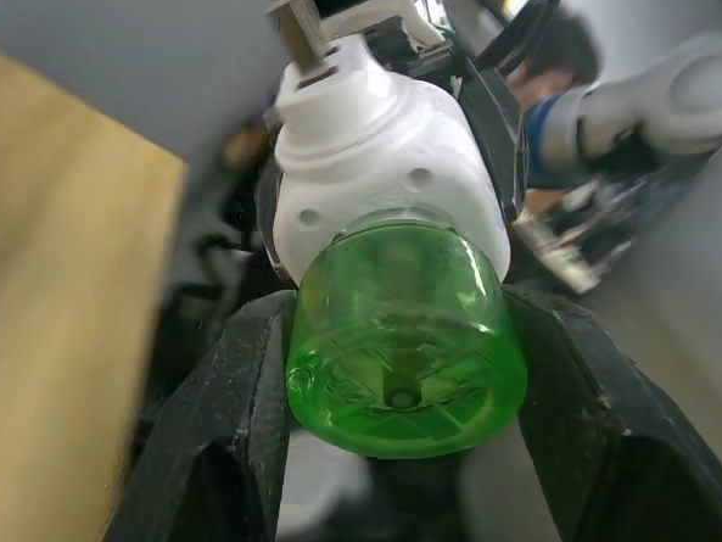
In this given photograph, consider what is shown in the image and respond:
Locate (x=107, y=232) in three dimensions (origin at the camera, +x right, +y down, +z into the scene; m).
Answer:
(-0.218, -0.034, 0.413)

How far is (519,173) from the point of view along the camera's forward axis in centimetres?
11.5

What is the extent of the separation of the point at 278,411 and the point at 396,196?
0.150ft

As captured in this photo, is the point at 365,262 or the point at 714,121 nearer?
the point at 365,262

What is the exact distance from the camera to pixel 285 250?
11.2 centimetres

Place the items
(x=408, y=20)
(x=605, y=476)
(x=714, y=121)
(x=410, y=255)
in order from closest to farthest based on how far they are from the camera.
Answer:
(x=605, y=476), (x=410, y=255), (x=408, y=20), (x=714, y=121)

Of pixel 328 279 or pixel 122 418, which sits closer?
pixel 328 279

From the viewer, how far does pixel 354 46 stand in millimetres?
104

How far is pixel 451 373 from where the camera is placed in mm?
80

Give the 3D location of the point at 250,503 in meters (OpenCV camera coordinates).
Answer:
(-0.015, 0.030, 0.063)

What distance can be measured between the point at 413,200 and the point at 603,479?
5.6cm

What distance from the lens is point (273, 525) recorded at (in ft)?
0.237

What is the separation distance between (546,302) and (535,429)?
0.83 inches

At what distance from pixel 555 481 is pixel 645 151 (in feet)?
0.900

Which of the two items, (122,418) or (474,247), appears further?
(122,418)

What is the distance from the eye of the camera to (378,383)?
83mm

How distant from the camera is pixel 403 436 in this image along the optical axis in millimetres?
91

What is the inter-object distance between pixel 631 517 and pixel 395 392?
0.124 feet

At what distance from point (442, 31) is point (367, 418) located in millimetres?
126

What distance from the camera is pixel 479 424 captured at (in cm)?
8.7

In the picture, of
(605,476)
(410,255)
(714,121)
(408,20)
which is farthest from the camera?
(714,121)

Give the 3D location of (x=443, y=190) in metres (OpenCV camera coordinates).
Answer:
(0.016, -0.016, 0.095)

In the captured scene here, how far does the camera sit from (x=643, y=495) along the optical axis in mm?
61
